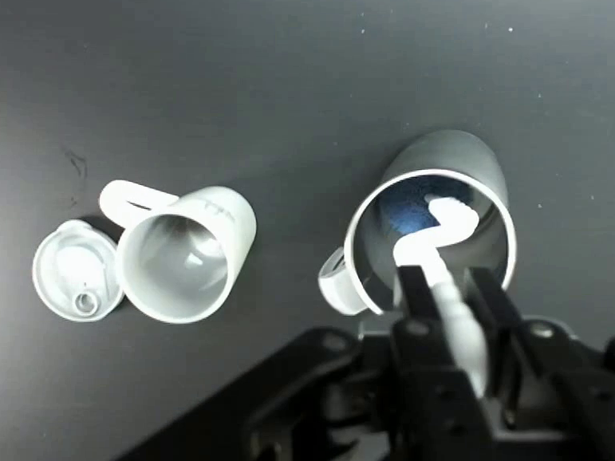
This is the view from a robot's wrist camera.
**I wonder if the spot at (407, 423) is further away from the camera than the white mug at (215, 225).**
no

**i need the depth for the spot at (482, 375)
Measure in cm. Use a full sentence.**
From where the picture was taken, the spot at (482, 375) is about 13.7 centimetres away.

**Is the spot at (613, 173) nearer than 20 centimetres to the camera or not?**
no

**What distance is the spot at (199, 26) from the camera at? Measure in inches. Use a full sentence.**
Relative to the camera, the spot at (199, 26) sits at a depth of 19.8 inches.

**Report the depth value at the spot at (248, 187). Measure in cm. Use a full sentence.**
The spot at (248, 187) appears at a camera distance of 53.5 centimetres.

